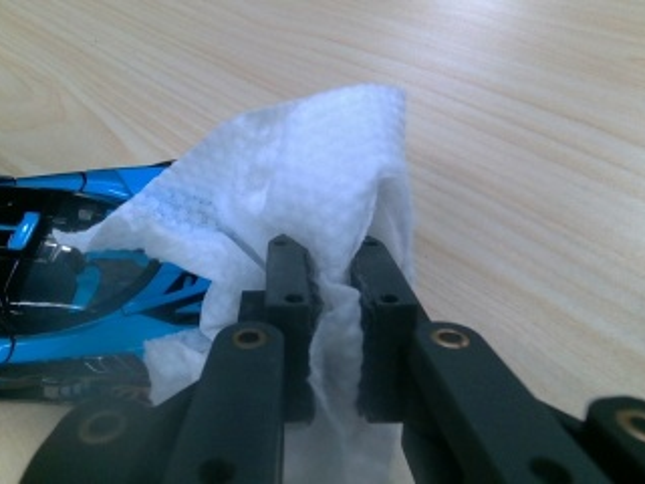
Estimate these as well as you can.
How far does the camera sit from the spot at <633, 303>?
12.4 centimetres
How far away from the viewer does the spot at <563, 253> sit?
13.4 centimetres
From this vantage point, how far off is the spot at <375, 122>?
8.8 centimetres
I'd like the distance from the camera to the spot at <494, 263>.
13.3 centimetres
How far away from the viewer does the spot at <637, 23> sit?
20.7 centimetres
